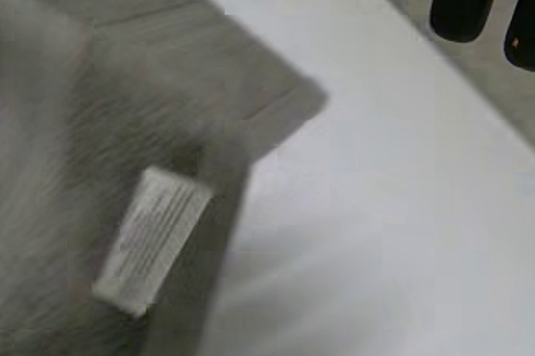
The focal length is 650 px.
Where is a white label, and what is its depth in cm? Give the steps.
Pixel: (151, 238)
Opposite edges: (120, 226), (179, 255)
Size in the image = sqrt((179 - 120)**2 + (255 - 226)**2) = 66 px
Real size ~ 2.6 cm
Distance from the camera = focal length * real size / size in the image = 650 * 2.6 / 66 = 25.6 cm
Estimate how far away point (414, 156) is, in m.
0.448
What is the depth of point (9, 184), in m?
0.239
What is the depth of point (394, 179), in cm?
40.8
